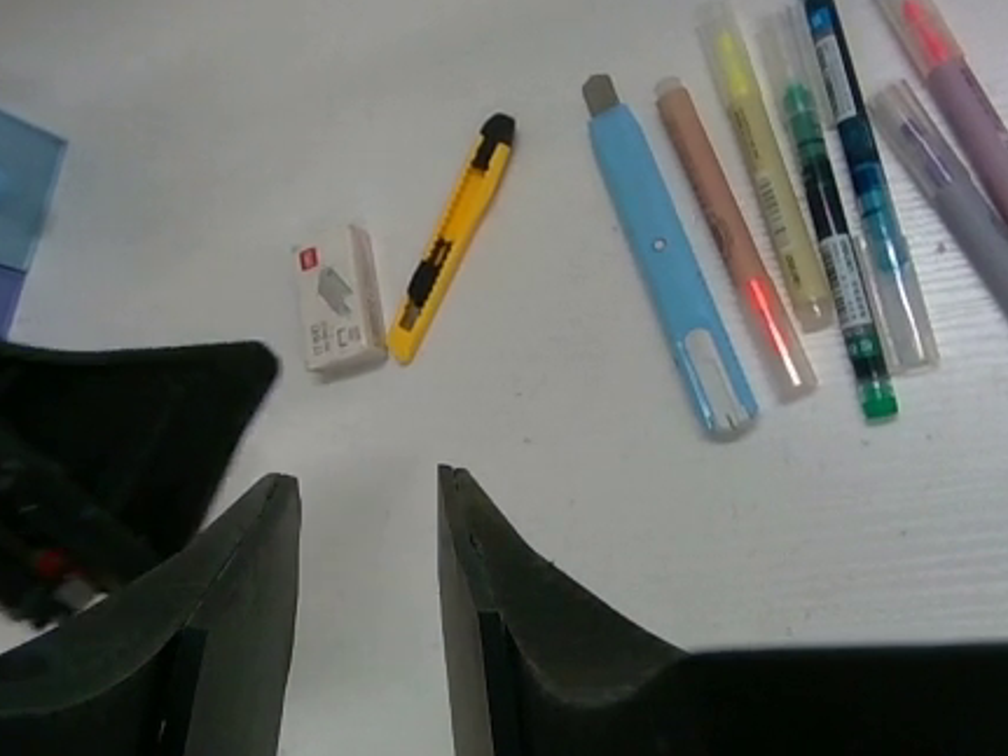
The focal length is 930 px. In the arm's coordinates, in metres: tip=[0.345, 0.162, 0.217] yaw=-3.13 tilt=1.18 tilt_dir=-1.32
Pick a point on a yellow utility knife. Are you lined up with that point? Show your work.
Yellow utility knife: at (480, 179)
Spot straight below the gripper: (664, 545)
Offset right in the picture ~ -0.056 m
Offset up in the picture ~ 0.141 m
Picture right, in the arm's axes = (cos(yaw), sin(yaw)) = (cos(-3.13), sin(-3.13)) = (-1.000, -0.012)
Picture up, in the arm's axes = (-sin(yaw), cos(yaw)) = (0.012, -1.000)
Move = offset right * picture right + offset up * picture up = -0.056 * (-1.000, -0.012) + 0.141 * (0.012, -1.000) = (0.058, -0.140) m
Goal = tip + move = (0.345, 0.162) + (0.058, -0.140) = (0.403, 0.022) m
Length of the move = sqrt(0.058**2 + (-0.140)**2) = 0.152 m
Lined up (within 0.02 m)? 0.152 >= 0.02, so no
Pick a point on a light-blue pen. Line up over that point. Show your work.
Light-blue pen: at (705, 354)
Spot straight below the gripper: (664, 545)
Offset right in the picture ~ 0.021 m
Offset up in the picture ~ 0.061 m
Picture right, in the arm's axes = (cos(yaw), sin(yaw)) = (cos(-3.13), sin(-3.13)) = (-1.000, -0.012)
Picture up, in the arm's axes = (-sin(yaw), cos(yaw)) = (0.012, -1.000)
Move = offset right * picture right + offset up * picture up = 0.021 * (-1.000, -0.012) + 0.061 * (0.012, -1.000) = (-0.020, -0.061) m
Goal = tip + move = (0.345, 0.162) + (-0.020, -0.061) = (0.325, 0.101) m
Length of the move = sqrt((-0.020)**2 + (-0.061)**2) = 0.064 m
Already lined up (within 0.02 m)? 0.064 >= 0.02, so no
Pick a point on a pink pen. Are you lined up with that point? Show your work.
Pink pen: at (922, 31)
Spot straight below the gripper: (664, 545)
Offset right in the picture ~ 0.097 m
Offset up in the picture ~ 0.154 m
Picture right, in the arm's axes = (cos(yaw), sin(yaw)) = (cos(-3.13), sin(-3.13)) = (-1.000, -0.012)
Picture up, in the arm's axes = (-sin(yaw), cos(yaw)) = (0.012, -1.000)
Move = offset right * picture right + offset up * picture up = 0.097 * (-1.000, -0.012) + 0.154 * (0.012, -1.000) = (-0.095, -0.155) m
Goal = tip + move = (0.345, 0.162) + (-0.095, -0.155) = (0.250, 0.007) m
Length of the move = sqrt((-0.095)**2 + (-0.155)**2) = 0.182 m
Lined up (within 0.02 m)? 0.182 >= 0.02, so no
